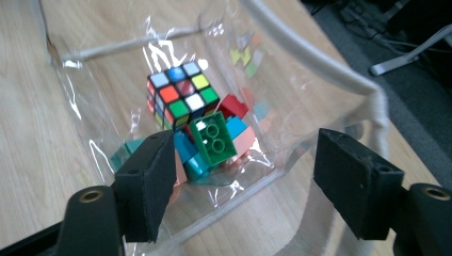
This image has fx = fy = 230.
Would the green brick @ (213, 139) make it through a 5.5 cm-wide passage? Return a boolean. True
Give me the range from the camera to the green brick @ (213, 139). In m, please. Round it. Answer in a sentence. The camera sees the green brick @ (213, 139) at a depth of 0.24 m.
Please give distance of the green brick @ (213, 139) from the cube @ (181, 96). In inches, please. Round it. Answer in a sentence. A string stretched from the green brick @ (213, 139) to the cube @ (181, 96) would measure 2 in.
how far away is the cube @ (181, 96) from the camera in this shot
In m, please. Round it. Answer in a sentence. The distance from the camera to the cube @ (181, 96) is 0.23 m.
